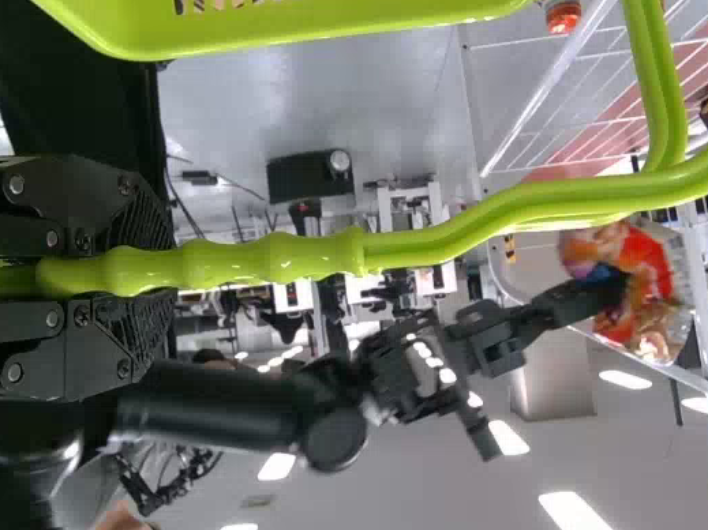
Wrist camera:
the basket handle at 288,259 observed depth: 0.145 metres.
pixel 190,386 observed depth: 0.491 metres.
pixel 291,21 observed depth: 0.305 metres.
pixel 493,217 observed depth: 0.147 metres.
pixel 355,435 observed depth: 0.503 metres.
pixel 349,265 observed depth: 0.146 metres.
